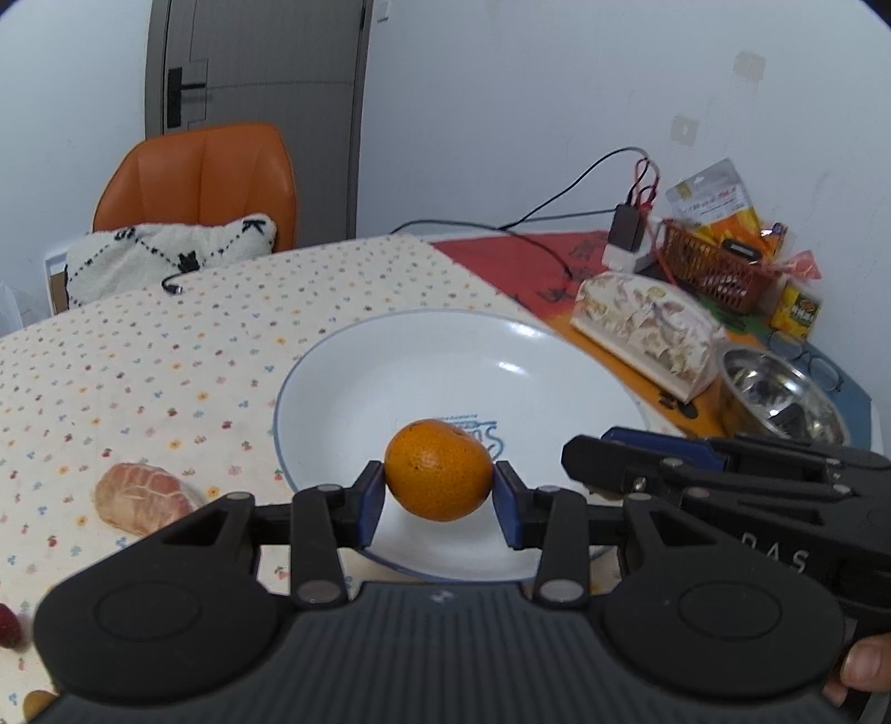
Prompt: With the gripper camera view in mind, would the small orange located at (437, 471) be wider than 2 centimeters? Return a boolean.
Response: true

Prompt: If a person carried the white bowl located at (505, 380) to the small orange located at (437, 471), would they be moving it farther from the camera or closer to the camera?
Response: closer

